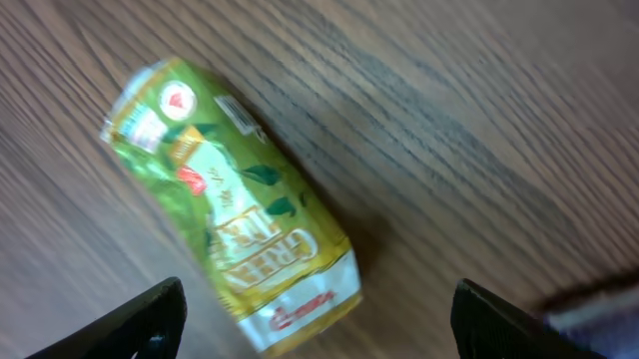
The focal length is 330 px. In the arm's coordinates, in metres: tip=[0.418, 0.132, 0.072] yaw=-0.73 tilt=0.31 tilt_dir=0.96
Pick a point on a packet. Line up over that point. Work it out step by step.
Packet: pixel (265, 237)
Spot straight below the gripper: (320, 252)
Gap right in the image ≈ -0.022 m
Gap up in the image ≈ 0.007 m
Image right, in the arm's axes = (cos(yaw), sin(yaw)) = (cos(-0.73), sin(-0.73)) = (0.745, -0.667)
Image up, in the arm's axes = (-sin(yaw), cos(yaw)) = (0.667, 0.745)
Move = gap right × image right + gap up × image up = -0.022 × (0.745, -0.667) + 0.007 × (0.667, 0.745) = (-0.012, 0.020) m
Goal = tip + move = (0.418, 0.132) + (-0.012, 0.020) = (0.406, 0.152) m
Length of the move = √((-0.012)² + 0.020²) = 0.023 m
Lined up already (within 0.02 m)? 0.023 ≥ 0.02, so no
